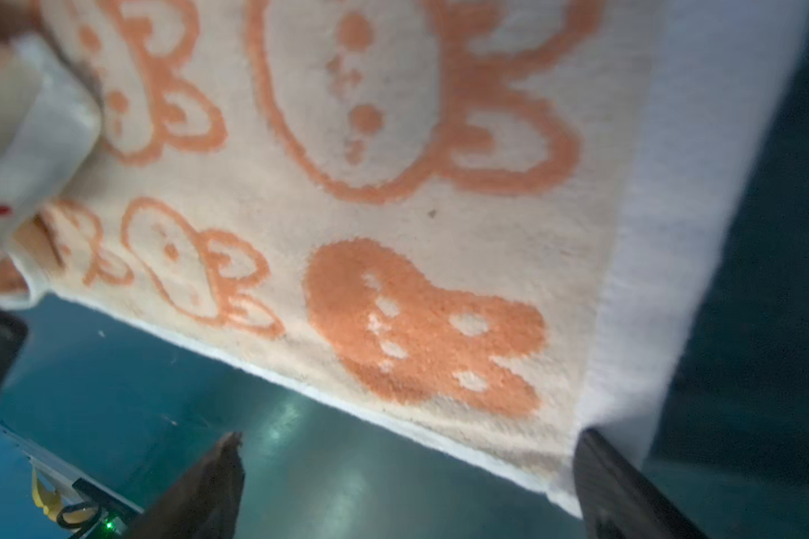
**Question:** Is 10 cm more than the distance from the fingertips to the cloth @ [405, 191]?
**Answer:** yes

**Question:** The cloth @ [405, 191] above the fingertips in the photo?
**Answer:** yes

